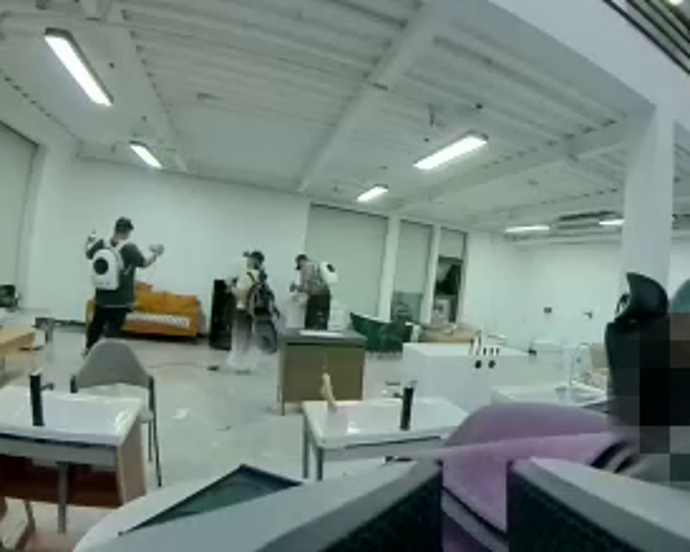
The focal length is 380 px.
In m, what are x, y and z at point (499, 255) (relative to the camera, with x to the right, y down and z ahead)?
(2.073, -0.283, 4.864)

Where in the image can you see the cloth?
(542, 442)

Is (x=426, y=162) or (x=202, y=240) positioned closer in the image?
(x=426, y=162)

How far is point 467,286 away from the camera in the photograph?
4.909 metres

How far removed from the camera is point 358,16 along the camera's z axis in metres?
2.120

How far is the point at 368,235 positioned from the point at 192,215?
102.81 inches

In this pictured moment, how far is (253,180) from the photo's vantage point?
5.655 m

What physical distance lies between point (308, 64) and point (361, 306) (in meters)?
3.363

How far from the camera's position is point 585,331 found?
175.25 inches

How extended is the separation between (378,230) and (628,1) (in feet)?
13.445

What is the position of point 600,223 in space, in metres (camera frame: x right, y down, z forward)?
(3.330, -0.737, 4.235)

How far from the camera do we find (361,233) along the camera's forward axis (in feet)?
17.919

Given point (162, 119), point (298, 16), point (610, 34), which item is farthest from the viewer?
point (162, 119)

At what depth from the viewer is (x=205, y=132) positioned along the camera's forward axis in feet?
15.158

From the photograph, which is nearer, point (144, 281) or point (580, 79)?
point (580, 79)

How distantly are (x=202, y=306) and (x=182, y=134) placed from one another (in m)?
2.383

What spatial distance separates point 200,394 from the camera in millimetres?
3840

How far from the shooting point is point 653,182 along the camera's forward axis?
1.741 meters
